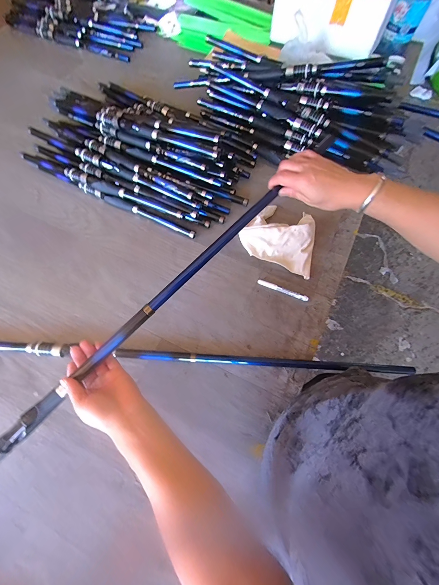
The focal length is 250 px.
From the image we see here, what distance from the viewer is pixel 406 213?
1.145ft

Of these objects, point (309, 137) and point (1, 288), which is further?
point (309, 137)

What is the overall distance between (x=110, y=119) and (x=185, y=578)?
2.814 feet

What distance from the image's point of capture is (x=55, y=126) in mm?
708

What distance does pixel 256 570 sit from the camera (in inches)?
9.73

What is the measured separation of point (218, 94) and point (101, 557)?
42.68 inches

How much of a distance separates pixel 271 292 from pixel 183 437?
1.177 feet

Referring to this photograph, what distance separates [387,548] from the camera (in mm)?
168

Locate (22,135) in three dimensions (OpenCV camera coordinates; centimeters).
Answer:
(-58.4, -46.5, 74.4)

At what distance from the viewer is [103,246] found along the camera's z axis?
630 mm

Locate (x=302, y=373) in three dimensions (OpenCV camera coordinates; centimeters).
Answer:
(17.7, 17.3, 53.2)

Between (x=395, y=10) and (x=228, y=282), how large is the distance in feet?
3.353

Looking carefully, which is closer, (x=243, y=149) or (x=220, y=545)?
(x=220, y=545)

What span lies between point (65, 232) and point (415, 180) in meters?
2.096

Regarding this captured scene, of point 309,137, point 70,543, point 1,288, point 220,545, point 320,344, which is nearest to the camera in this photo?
point 220,545

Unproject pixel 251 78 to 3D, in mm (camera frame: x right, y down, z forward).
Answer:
(88, -583, 682)

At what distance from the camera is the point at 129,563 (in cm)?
43.1

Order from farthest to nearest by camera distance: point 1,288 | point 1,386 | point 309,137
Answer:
point 309,137
point 1,288
point 1,386

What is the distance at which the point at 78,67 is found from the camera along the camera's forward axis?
2.833 ft

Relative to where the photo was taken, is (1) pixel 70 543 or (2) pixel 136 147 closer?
(1) pixel 70 543

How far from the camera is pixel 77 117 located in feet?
2.264

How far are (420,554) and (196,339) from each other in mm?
444

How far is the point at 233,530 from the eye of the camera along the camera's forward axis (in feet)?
0.884
